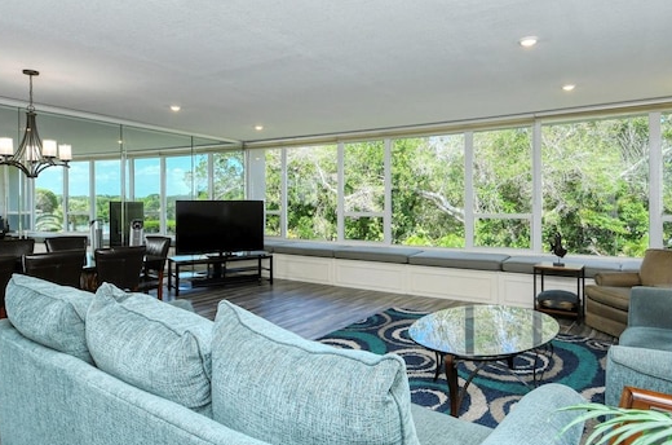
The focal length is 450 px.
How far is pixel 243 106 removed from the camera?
17.3 ft

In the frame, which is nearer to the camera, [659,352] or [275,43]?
[659,352]

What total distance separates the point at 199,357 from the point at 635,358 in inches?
67.5

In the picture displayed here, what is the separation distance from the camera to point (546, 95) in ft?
15.6

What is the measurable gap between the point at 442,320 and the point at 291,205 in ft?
17.1

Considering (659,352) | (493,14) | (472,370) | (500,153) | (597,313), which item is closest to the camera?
(659,352)

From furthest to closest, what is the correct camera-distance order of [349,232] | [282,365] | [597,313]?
[349,232]
[597,313]
[282,365]

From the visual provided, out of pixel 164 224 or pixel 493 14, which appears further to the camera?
pixel 164 224

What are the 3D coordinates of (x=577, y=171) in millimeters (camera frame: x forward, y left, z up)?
(5555, -2997, 635)

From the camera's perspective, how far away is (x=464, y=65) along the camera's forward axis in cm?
372

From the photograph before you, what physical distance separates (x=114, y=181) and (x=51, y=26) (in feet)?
12.1

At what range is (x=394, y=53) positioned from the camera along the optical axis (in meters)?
3.42

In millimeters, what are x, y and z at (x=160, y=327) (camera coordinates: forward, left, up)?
(1343, 529, -318)

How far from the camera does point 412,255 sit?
6.13 metres

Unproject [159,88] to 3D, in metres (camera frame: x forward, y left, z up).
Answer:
(4.43, 1.76, 1.33)

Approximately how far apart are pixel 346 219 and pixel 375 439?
21.6ft

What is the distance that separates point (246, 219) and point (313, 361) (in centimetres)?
616

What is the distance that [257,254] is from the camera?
7045 mm

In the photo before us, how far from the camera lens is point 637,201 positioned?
5227mm

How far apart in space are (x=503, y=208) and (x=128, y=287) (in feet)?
15.5

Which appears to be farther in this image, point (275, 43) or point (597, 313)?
point (597, 313)

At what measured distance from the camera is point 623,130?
5.29 m

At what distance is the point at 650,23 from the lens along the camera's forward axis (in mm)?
2874
